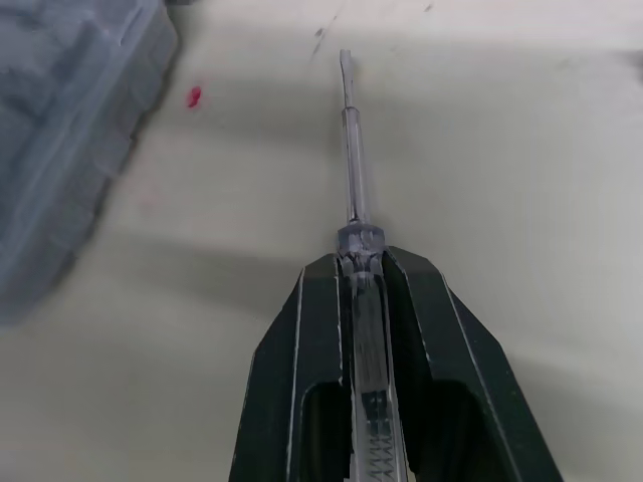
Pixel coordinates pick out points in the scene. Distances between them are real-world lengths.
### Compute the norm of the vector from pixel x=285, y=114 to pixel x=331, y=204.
37mm.

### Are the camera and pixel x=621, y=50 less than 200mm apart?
Yep.

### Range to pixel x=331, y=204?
114mm.

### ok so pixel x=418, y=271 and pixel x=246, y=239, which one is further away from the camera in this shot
Pixel x=246, y=239.

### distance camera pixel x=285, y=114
129mm.

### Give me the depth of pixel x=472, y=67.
125mm.

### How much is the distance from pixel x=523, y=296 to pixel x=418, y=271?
38mm.

